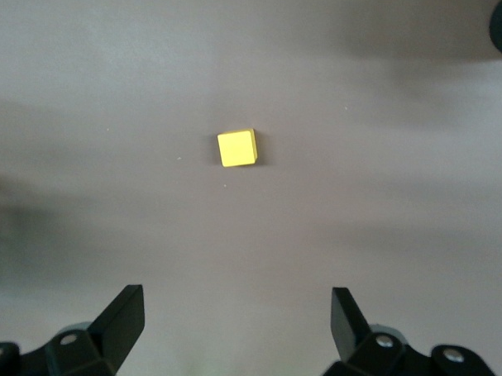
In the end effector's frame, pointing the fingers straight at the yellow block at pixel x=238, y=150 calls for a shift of 0.8 inches to the left and 2.5 inches up.
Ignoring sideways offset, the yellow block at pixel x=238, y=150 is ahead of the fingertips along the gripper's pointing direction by 12.9 inches.
